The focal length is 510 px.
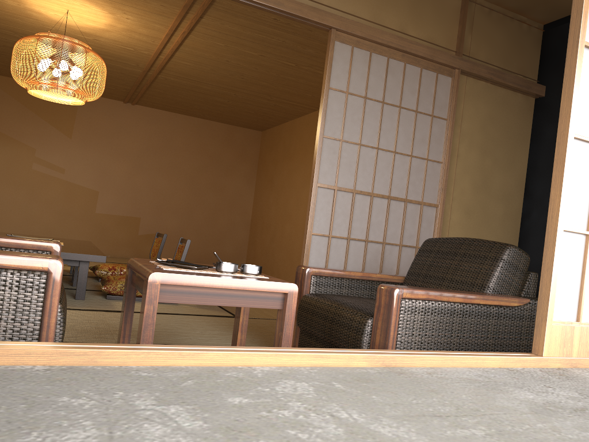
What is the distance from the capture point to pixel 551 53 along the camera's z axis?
4141 millimetres

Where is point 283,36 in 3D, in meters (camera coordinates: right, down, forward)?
(-0.10, -1.80, 4.71)

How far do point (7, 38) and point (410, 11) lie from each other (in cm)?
470

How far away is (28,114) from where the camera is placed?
7.62 m

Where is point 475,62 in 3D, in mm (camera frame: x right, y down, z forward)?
(1247, -1159, 3503)

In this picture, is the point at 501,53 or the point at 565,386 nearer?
the point at 565,386

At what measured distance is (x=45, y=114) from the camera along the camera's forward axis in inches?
304

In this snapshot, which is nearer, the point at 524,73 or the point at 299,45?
the point at 524,73

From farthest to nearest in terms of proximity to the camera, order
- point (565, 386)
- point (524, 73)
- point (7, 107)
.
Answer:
1. point (7, 107)
2. point (524, 73)
3. point (565, 386)

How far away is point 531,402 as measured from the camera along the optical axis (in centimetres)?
110

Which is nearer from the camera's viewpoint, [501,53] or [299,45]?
[501,53]

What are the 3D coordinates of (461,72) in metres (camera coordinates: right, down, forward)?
(1.15, -1.09, 3.52)

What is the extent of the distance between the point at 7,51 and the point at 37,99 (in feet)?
4.91

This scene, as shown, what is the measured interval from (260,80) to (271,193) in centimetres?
258

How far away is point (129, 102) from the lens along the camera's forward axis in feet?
26.7

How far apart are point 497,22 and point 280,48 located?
211 cm

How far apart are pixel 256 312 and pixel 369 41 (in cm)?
234

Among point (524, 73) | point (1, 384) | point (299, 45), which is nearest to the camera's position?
point (1, 384)

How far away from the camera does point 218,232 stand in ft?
29.3

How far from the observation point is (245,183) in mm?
9107

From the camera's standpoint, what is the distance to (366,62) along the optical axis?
415 cm

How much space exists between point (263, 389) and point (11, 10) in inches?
209

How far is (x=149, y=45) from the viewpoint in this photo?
17.7 feet
